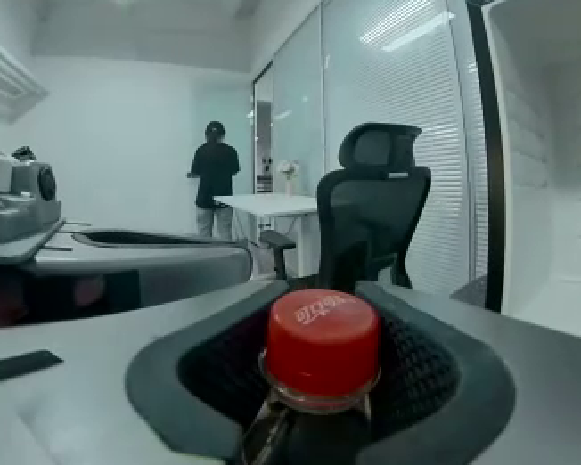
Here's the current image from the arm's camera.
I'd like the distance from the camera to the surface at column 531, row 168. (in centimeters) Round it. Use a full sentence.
Along the camera's viewing axis, the surface at column 531, row 168 is 28 cm out.

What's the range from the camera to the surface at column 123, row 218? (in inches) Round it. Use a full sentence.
Measured from the camera, the surface at column 123, row 218 is 124 in away.

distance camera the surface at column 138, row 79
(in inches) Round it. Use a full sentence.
The estimated depth of the surface at column 138, row 79 from the camera is 110 in.

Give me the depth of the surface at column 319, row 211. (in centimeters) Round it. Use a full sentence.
The distance between the lens and the surface at column 319, row 211 is 85 cm.

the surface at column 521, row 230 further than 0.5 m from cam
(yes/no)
no

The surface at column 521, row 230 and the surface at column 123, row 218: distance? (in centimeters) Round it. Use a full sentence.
Taking depth into account, the surface at column 521, row 230 and the surface at column 123, row 218 are 371 cm apart.

